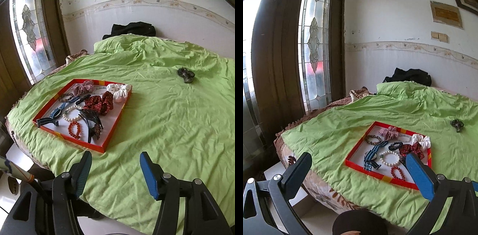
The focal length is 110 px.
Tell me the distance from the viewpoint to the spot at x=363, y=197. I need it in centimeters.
~23.5 cm.
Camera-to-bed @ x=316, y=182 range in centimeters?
~30.1 cm.
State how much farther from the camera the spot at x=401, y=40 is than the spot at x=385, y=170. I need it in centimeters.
~55.0 cm.
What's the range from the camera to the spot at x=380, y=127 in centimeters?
~51.3 cm.
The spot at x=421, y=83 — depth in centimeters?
~79.6 cm.
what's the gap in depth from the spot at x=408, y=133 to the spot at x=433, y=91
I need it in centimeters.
~21.7 cm.
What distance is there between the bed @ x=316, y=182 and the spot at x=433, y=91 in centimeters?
~89.1 cm.
